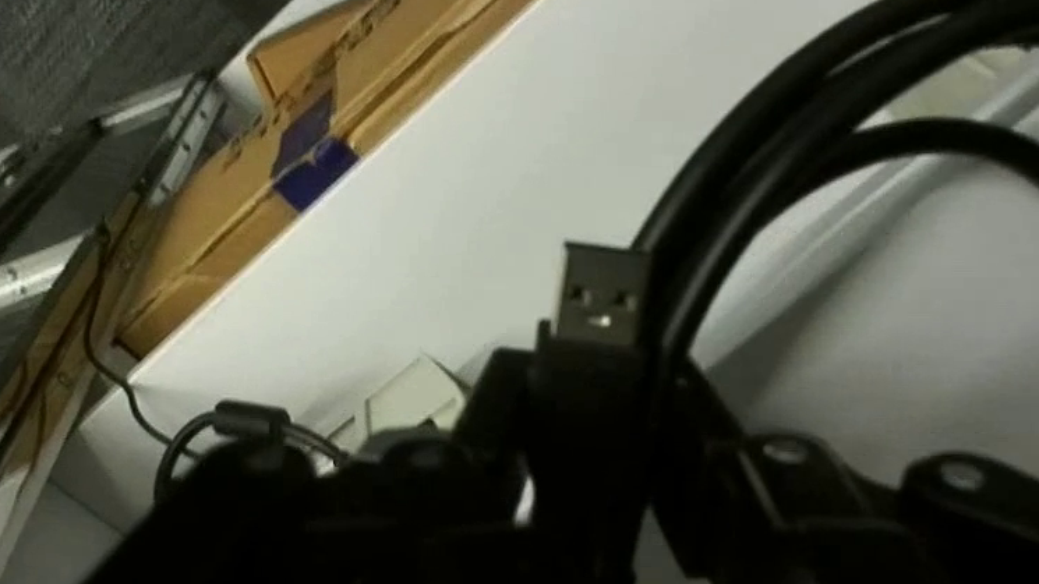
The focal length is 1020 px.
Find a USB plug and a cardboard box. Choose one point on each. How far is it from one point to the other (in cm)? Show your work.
USB plug: pixel (600, 298), depth ≈ 15.7 cm
Cardboard box: pixel (407, 48), depth ≈ 58.1 cm
Gap in the image plane ≈ 17.0 cm
Depth gap = 58.1 - 15.7 = 42.4 cm
Total distance = sqrt(gap in the image plane^2 + depth gap^2) = sqrt(17.0^2 + 42.4^2) = 45.7 cm
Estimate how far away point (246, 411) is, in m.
0.455
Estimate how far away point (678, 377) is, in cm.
15.6
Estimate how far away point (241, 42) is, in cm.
144.8
